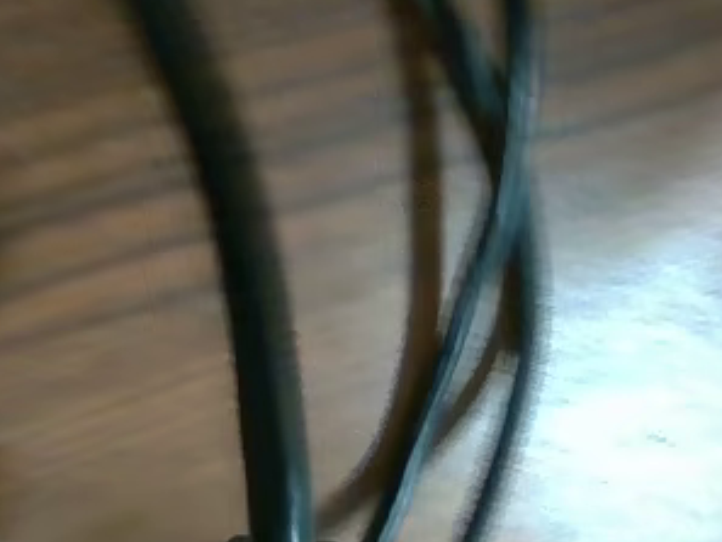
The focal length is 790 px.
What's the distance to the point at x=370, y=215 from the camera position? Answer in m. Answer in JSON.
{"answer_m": 0.145}
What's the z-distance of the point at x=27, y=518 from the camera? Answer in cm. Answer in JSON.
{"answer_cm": 14.0}
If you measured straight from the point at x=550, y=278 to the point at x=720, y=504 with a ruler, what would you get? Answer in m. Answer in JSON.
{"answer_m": 0.077}
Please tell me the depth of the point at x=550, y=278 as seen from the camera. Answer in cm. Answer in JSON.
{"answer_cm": 15.9}
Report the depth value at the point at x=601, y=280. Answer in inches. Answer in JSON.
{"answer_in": 6.4}
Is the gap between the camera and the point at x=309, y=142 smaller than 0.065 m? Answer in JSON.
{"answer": false}
